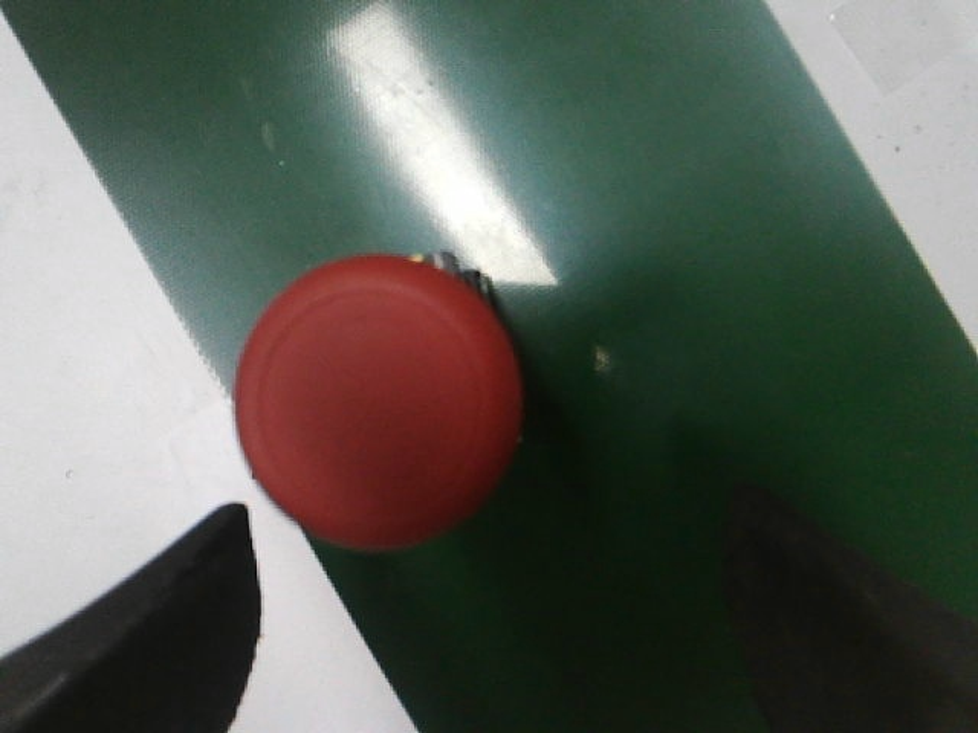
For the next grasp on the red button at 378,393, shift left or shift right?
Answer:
Looks like left.
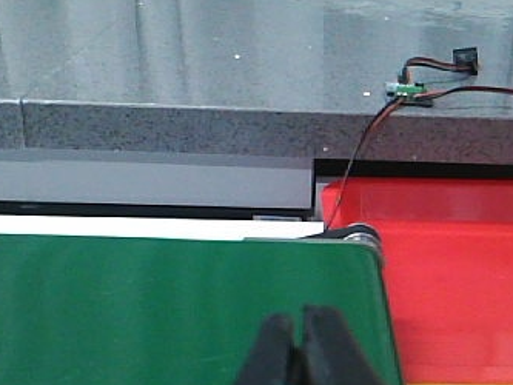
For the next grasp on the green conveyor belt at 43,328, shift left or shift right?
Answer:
Looks like left.
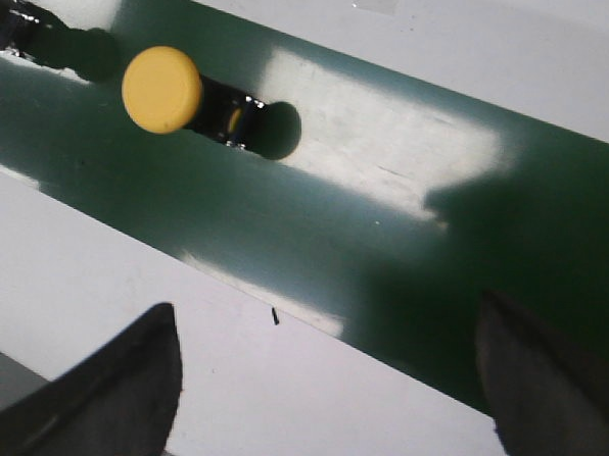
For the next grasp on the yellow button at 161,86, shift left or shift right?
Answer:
Looks like left.
